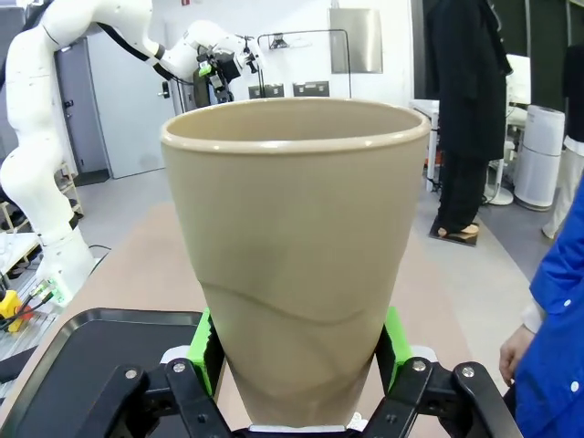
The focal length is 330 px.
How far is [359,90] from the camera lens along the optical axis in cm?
358.4

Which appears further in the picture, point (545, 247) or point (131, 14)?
point (545, 247)

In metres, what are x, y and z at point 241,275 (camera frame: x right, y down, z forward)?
(-0.013, 0.012, 0.079)

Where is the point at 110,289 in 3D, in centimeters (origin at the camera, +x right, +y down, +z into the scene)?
(-30.8, 10.4, 48.5)

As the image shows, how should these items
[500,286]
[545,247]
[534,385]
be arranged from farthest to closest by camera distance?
[545,247] > [500,286] > [534,385]

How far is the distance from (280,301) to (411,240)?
1.662 ft

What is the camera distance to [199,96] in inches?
134.41

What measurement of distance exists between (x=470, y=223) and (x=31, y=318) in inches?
92.19

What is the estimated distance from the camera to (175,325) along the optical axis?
0.405 metres

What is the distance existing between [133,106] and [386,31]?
10.339ft

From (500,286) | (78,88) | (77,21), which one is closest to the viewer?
(77,21)

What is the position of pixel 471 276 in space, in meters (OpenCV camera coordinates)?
(1.021, 0.290, 1.737)

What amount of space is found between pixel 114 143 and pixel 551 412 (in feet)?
15.059

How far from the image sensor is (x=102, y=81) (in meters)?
3.360

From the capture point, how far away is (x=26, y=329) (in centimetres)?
58.0

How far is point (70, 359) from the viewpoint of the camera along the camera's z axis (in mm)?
344

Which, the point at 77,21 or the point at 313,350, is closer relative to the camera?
the point at 313,350

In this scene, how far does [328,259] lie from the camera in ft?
0.245

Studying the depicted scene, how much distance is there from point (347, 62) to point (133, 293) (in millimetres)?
3659

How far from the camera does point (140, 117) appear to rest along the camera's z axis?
3650mm

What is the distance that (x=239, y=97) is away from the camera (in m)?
3.625

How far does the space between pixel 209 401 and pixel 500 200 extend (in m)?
2.933

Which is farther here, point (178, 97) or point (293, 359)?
point (178, 97)
